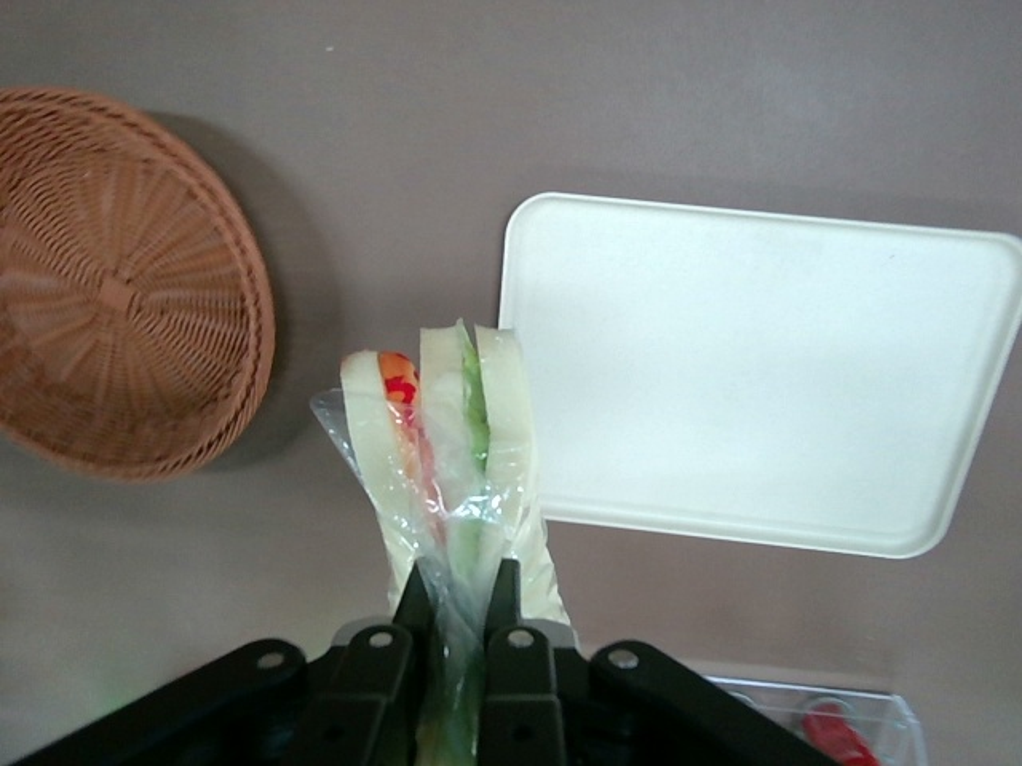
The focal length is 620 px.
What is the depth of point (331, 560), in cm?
58.0
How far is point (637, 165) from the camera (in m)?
0.449
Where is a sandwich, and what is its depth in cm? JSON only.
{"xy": [449, 433], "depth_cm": 16.7}
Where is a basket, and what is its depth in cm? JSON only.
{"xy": [112, 305], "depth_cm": 50.3}
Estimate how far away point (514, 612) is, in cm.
13.0
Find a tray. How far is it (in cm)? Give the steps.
Pixel: (751, 367)
Edge pixels: (739, 540), (769, 214)
Size in pixels = sqrt((769 - 739)**2 + (540 - 214)**2) = 327 px
True size ~ 27.1 cm
Depth = focal length * true size / size in pixels = 620 * 27.1 / 327 = 51.4 cm
